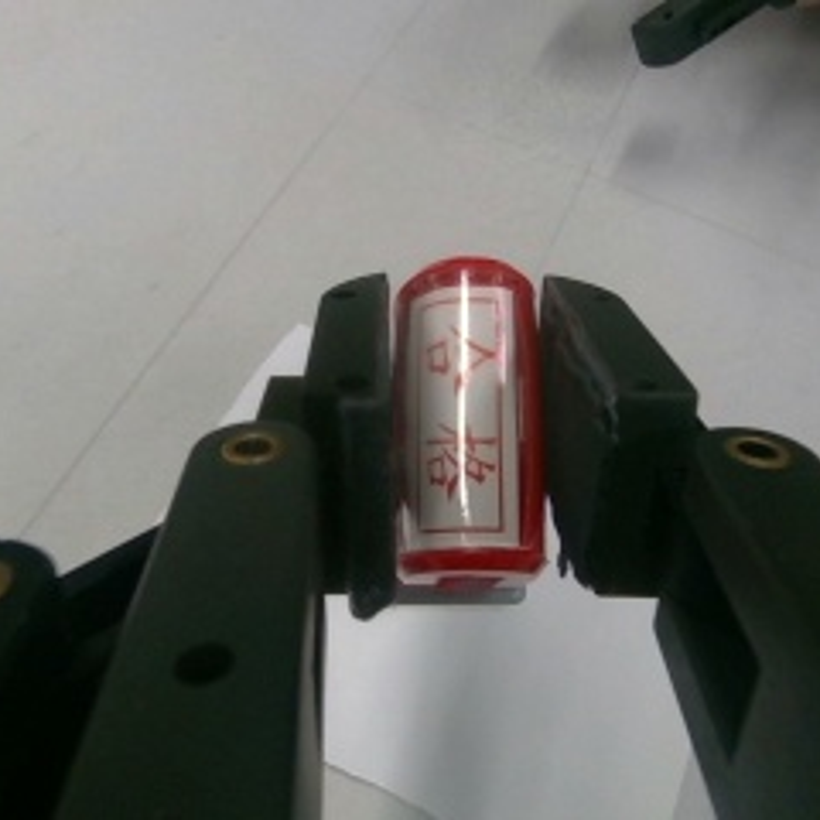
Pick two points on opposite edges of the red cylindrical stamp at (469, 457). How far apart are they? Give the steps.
Real size ≈ 4.8 cm
Endpoints: (469, 257), (469, 589)
Size in the image = 589 - 257 = 332 px
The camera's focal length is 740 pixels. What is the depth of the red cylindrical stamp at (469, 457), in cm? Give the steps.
Depth = focal length · real size / size in the image = 740 · 4.8 / 332 = 10.7 cm
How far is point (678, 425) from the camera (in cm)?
8.3
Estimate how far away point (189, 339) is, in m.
0.224
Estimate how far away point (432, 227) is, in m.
0.253
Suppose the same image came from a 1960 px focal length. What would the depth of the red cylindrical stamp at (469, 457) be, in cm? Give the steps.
Depth = focal length · real size / size in the image = 1960 · 4.8 / 332 = 28.3 cm
